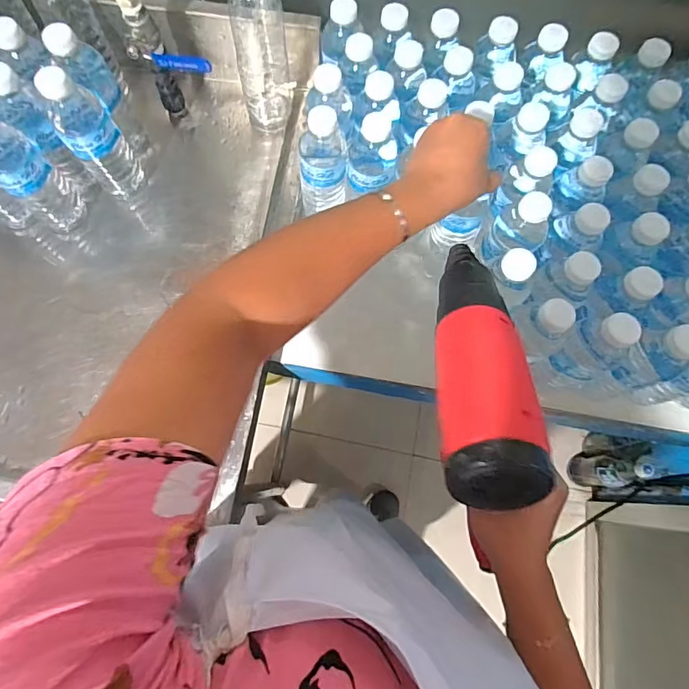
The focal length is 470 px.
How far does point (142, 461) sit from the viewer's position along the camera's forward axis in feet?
0.674

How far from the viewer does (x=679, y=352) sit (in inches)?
17.45

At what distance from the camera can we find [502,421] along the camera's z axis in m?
0.322

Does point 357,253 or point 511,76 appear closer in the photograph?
point 357,253

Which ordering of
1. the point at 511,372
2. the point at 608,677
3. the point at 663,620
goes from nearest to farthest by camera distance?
the point at 511,372, the point at 608,677, the point at 663,620

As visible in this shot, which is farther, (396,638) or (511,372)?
(511,372)

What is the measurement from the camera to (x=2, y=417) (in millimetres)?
536

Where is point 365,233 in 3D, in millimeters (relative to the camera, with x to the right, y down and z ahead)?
(16, -88, 368)

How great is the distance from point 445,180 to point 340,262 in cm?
13.4

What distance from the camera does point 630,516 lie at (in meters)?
1.593

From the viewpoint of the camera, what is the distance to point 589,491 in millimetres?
1364

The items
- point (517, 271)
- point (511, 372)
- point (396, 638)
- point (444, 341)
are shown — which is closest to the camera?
point (396, 638)

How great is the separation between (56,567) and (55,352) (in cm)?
48.3

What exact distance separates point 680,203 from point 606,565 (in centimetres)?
109.5

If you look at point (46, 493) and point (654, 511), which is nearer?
point (46, 493)

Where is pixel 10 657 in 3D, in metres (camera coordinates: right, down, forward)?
(-0.096, 0.090, 0.134)

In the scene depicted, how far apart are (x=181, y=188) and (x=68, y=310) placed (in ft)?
0.797

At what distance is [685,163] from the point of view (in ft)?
1.752

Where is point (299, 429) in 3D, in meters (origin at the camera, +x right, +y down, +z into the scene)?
(-0.137, 0.254, 1.412)

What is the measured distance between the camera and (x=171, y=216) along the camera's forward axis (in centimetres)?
64.2

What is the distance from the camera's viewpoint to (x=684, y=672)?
4.891 feet

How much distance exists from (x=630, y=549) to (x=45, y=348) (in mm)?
1793

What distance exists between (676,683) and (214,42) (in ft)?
6.800
